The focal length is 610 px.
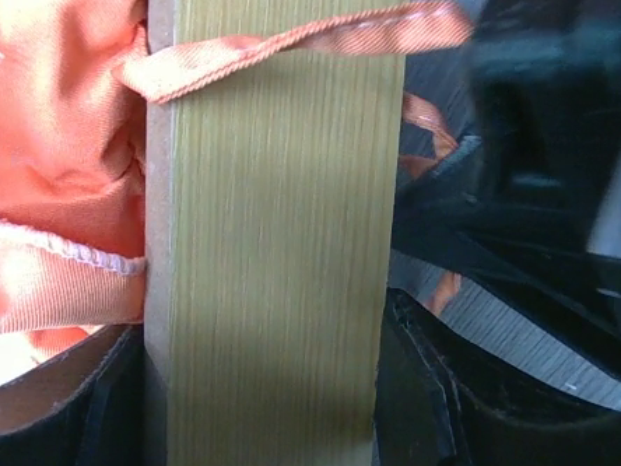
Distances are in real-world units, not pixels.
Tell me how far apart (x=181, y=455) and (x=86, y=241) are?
42mm

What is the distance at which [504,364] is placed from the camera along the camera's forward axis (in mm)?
93

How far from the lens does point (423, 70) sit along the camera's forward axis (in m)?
0.24

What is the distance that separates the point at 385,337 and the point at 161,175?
0.179 feet

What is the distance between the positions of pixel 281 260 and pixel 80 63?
4.8 cm

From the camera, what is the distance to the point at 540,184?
3.59 inches

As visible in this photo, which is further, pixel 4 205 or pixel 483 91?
pixel 4 205

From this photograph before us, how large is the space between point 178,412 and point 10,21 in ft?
0.23

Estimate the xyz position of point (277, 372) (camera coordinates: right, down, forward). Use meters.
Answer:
(-0.006, 0.026, 0.113)

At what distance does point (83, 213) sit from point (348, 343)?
0.182 feet

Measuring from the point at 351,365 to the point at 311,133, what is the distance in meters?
0.05

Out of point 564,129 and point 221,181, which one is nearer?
point 564,129

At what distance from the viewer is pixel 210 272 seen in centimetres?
10.3

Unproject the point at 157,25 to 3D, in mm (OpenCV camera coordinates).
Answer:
(-25, -33, 96)

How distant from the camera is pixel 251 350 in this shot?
10.9 centimetres

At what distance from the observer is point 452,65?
237 mm

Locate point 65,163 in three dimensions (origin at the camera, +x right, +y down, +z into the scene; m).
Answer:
(-0.043, -0.012, 0.104)

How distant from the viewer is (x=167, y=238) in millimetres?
99

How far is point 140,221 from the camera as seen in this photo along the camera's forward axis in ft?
0.37

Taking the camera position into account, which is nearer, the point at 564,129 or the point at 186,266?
the point at 564,129

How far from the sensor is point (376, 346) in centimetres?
12.2
